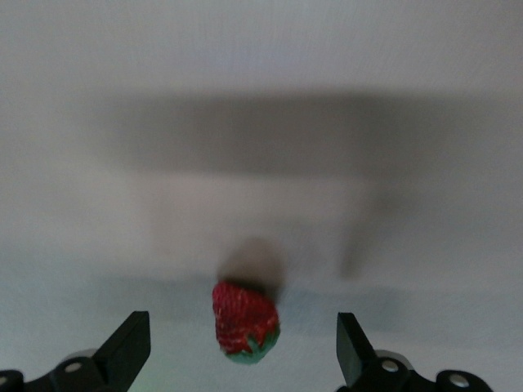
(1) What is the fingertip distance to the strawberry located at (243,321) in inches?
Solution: approximately 0.5 in
